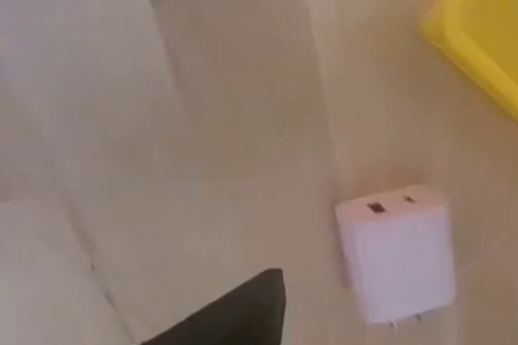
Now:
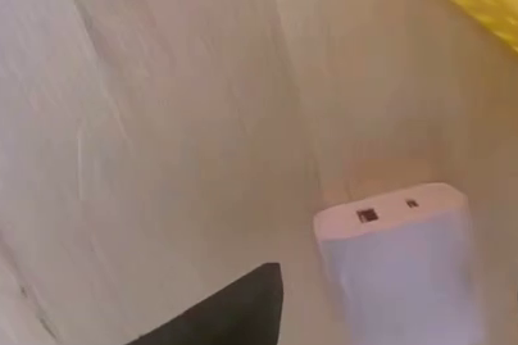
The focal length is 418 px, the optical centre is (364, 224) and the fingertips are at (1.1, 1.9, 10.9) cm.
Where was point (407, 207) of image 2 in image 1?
[406, 202]
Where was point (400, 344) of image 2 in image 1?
[400, 302]
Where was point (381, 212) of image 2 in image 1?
[386, 205]
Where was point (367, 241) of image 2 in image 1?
[380, 228]
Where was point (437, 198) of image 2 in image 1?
[427, 196]
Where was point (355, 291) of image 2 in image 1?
[369, 264]
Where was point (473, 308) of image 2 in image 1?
[448, 275]
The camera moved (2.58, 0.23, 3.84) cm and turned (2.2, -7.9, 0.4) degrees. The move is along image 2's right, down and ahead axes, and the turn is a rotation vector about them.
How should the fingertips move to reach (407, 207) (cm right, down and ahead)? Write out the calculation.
In image 1: (406, 202)
Lens distortion: small
Without the rotation = (406, 202) rotated by (-2.2, 7.9, -0.4) degrees = (465, 217)
Disparity in x = 465 − 407 = 58 px
Pixels from centre = 465 − 364 = 101 px
Depth = (focal length × move right − pixels from centre × move ahead) / disparity = (418 × 2.58 − 101 × 3.84) / 58 = (1078.44 − 387.84) / 58 = 690.6 / 58 = 11.9 cm
Right of the camera = (x − centre x) × depth / focal length = (407 − 364) × 11.9 / 418 = 1.2 cm
Down from the camera = (y − centre y) × depth / focal length = (207 − 224) × 11.9 / 418 = -0.5 cm
From the fingertips = (right, down, depth) − fingertips = (1.2, -0.5, 11.9) − (1.1, 1.9, 10.9) = (0.1, -2.4, 1.0) cm
If I closed now, would that point be between the fingertips? no
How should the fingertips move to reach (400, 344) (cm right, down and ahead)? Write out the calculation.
In image 1: (400, 302)
Lens distortion: small
Without the rotation = (400, 302) rotated by (-2.2, 7.9, -0.4) degrees = (460, 320)
Disparity in x = 460 − 400 = 60 px
Pixels from centre = 460 − 364 = 96 px
Depth = (focal length × move right − pixels from centre × move ahead) / disparity = (418 × 2.58 − 96 × 3.84) / 60 = (1078.44 − 368.64) / 60 = 709.8 / 60 = 11.8 cm
Right of the camera = (x − centre x) × depth / focal length = (400 − 364) × 11.8 / 418 = 1.0 cm
Down from the camera = (y − centre y) × depth / focal length = (344 − 224) × 11.8 / 418 = 3.4 cm
From the fingertips = (right, down, depth) − fingertips = (1.0, 3.4, 11.8) − (1.1, 1.9, 10.9) = (-0.1, 1.5, 0.9) cm
If I closed now, would that point be between the fingertips? maybe
